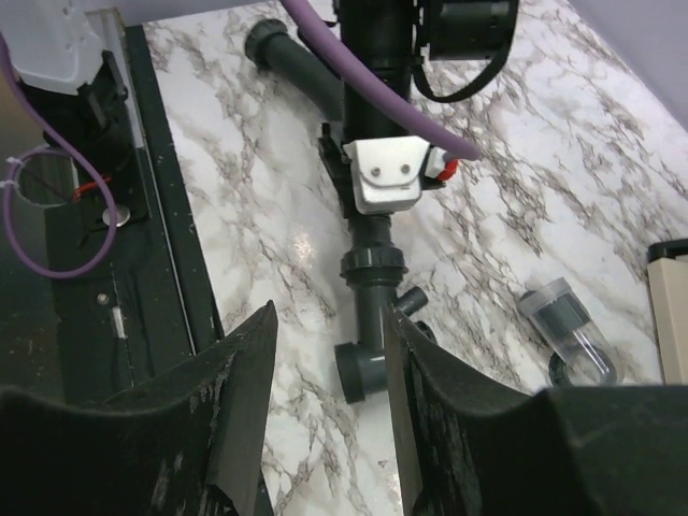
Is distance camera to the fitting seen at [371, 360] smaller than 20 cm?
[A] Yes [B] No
B
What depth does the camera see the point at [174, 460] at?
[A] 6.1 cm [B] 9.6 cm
A
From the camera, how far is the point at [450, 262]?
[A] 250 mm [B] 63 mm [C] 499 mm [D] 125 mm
C
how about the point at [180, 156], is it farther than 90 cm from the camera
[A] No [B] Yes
A
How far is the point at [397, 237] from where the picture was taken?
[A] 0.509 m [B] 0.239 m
A
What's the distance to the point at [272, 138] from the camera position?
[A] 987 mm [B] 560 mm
B
